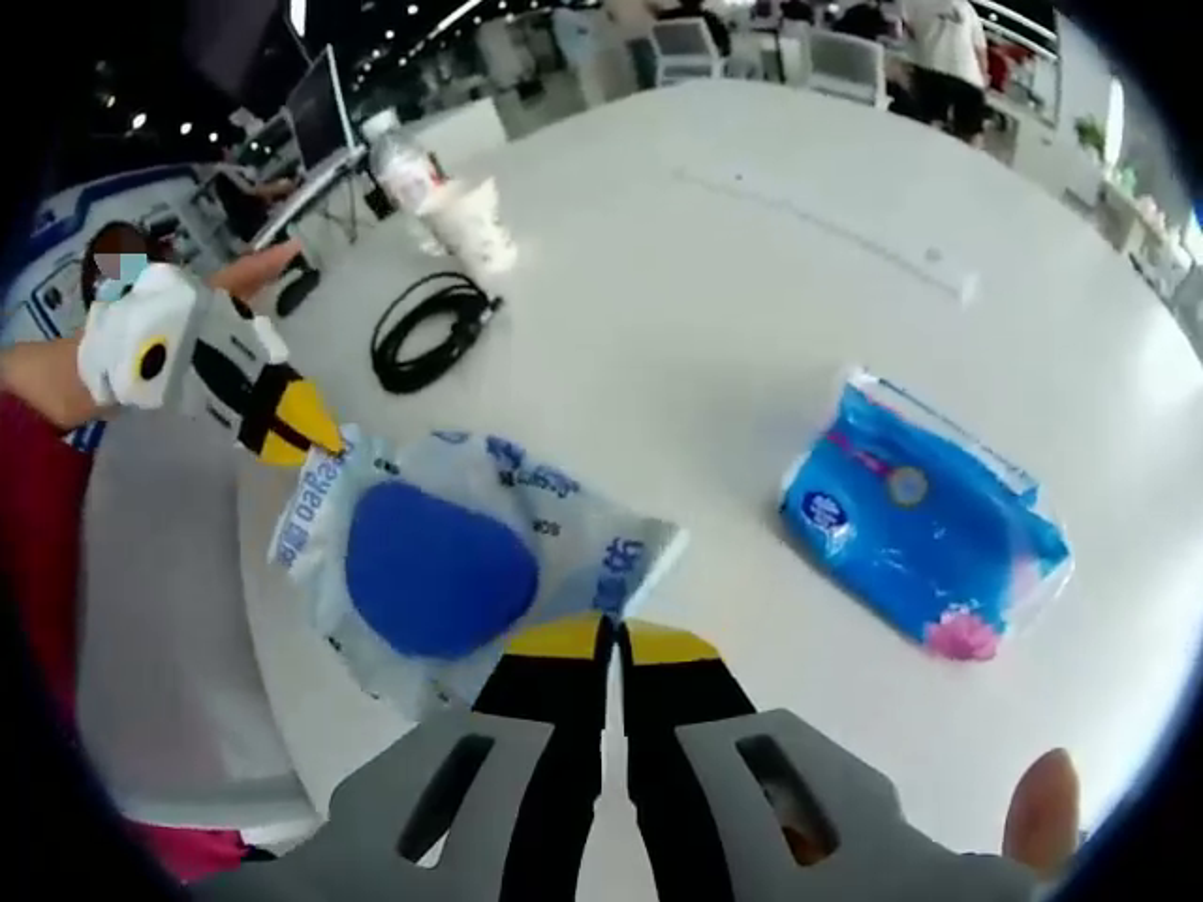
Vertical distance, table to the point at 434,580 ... 2.4cm
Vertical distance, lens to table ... 16.6cm
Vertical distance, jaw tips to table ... 2.9cm
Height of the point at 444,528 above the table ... 2.4cm
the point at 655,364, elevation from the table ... 0.0cm
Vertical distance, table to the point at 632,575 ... 3.2cm
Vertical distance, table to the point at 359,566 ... 2.1cm
